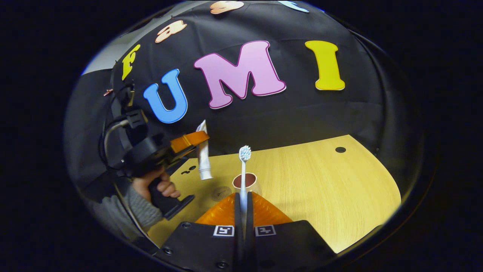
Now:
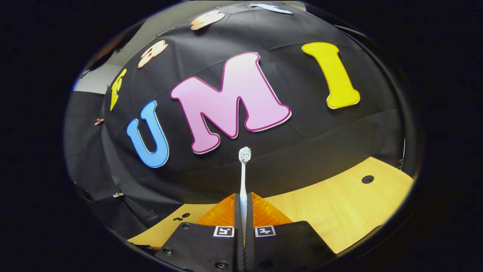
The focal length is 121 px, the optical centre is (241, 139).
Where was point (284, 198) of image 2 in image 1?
[274, 152]
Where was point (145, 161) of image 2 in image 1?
[161, 118]
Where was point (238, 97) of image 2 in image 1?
[249, 72]
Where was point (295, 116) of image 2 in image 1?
[288, 89]
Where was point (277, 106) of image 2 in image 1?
[277, 81]
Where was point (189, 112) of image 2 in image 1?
[210, 78]
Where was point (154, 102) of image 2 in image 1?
[176, 70]
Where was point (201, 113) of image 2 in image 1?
[220, 80]
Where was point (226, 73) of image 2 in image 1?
[242, 54]
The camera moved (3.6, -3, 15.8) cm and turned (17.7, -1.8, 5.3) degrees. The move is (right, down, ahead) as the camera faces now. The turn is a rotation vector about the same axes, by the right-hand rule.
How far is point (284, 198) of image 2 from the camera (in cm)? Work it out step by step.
Match in image 1: (274, 152)
Lens distortion: too large to triangulate
Depth ≈ 40.8 cm
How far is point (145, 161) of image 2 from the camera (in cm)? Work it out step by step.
Match in image 1: (161, 118)
Lens distortion: too large to triangulate
Depth ≈ 47.4 cm
